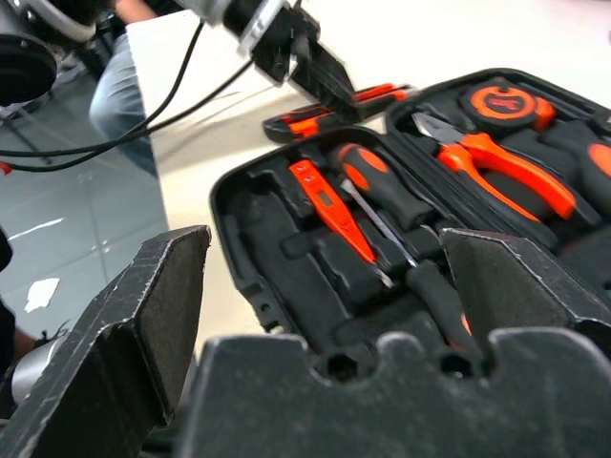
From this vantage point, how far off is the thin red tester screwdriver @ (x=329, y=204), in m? 0.259 meters
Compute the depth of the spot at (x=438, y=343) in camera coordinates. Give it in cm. 18.6 centimeters
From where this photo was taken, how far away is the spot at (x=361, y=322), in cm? 21.5 centimeters
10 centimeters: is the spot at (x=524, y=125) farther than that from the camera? yes
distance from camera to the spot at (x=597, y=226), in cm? 21.9 centimeters
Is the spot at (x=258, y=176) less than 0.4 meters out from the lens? yes
